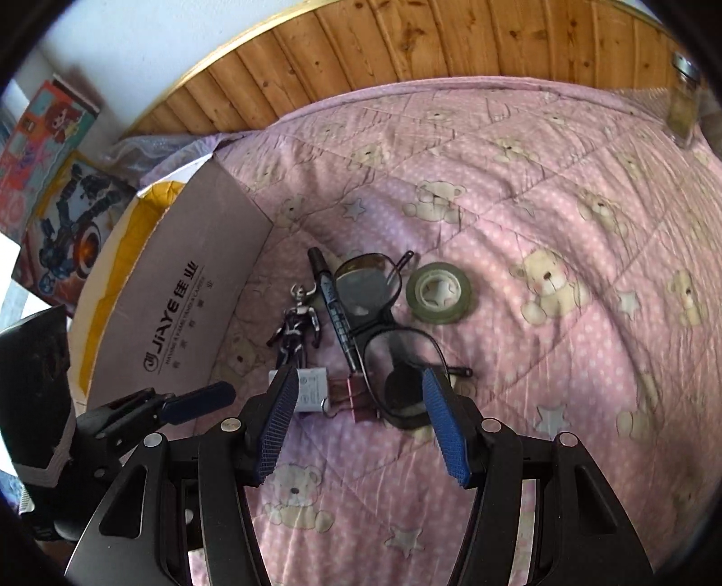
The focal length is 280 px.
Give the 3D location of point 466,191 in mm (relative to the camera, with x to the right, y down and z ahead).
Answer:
(105, -103, 240)

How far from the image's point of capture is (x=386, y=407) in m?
0.16

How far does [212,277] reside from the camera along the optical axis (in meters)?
0.24

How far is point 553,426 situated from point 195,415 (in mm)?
241

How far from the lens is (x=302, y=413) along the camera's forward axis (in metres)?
0.20

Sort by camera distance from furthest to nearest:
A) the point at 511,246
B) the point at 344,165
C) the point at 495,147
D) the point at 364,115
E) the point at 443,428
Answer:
1. the point at 364,115
2. the point at 344,165
3. the point at 495,147
4. the point at 511,246
5. the point at 443,428

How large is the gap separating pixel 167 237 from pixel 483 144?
341 millimetres

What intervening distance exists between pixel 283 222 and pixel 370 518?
12.19 inches

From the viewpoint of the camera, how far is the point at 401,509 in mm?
144

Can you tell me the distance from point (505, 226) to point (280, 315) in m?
0.22

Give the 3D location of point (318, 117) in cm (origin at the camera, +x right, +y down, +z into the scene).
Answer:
(-7.2, -33.9, 43.8)

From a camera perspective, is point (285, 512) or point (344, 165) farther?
point (344, 165)

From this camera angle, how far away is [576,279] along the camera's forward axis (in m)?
0.16

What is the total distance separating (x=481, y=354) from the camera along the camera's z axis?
0.576 feet

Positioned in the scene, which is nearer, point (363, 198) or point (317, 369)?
point (317, 369)

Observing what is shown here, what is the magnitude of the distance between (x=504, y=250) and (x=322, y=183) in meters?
0.23

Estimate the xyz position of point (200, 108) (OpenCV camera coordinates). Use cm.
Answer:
(-38.2, -46.2, 47.9)

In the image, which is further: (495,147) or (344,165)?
(344,165)

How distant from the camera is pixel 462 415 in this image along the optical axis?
0.08 metres

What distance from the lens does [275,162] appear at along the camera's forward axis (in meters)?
0.40

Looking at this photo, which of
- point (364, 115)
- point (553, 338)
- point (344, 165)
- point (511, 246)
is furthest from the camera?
point (364, 115)

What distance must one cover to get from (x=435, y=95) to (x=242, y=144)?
0.42 meters

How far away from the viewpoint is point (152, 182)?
53.4cm
